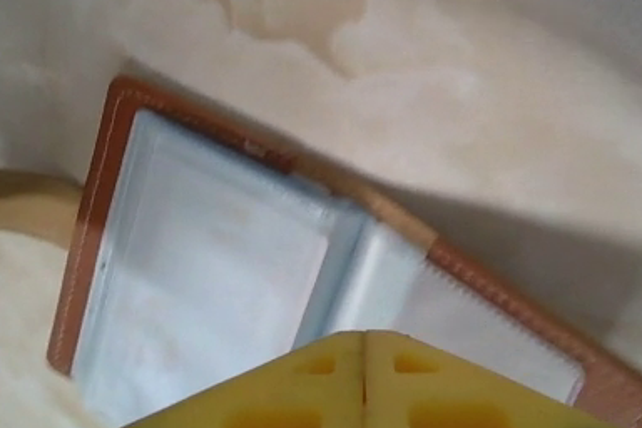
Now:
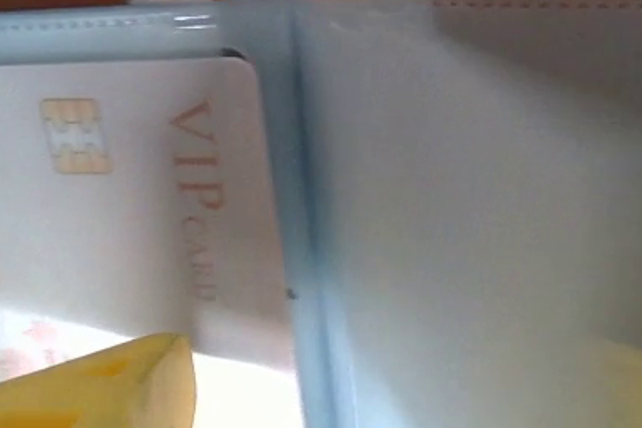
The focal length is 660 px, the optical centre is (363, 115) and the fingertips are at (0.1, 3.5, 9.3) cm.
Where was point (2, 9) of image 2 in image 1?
[227, 145]
